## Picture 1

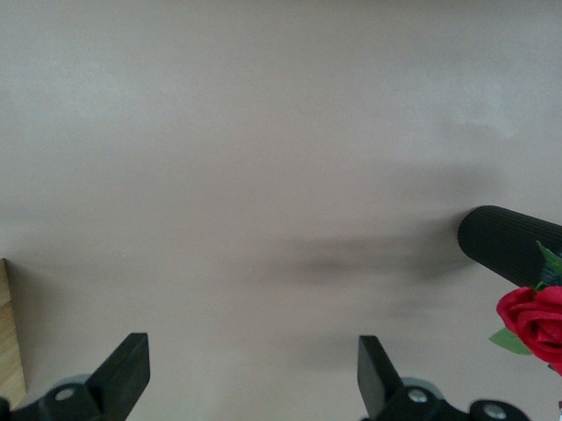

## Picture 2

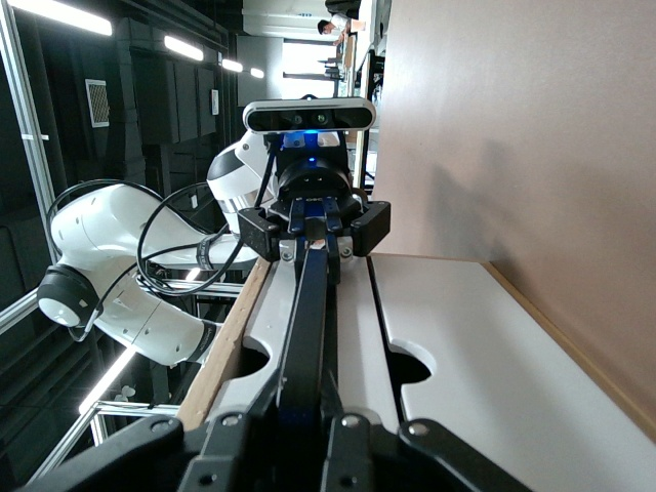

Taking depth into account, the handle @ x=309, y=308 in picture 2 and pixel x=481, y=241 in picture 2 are 0.263 m apart.
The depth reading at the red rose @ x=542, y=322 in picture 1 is 0.291 m.
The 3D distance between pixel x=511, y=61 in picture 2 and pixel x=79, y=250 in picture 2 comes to 0.567 m.
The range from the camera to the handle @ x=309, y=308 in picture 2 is 0.179 m.
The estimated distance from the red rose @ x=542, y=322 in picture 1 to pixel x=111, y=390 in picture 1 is 0.325 m.
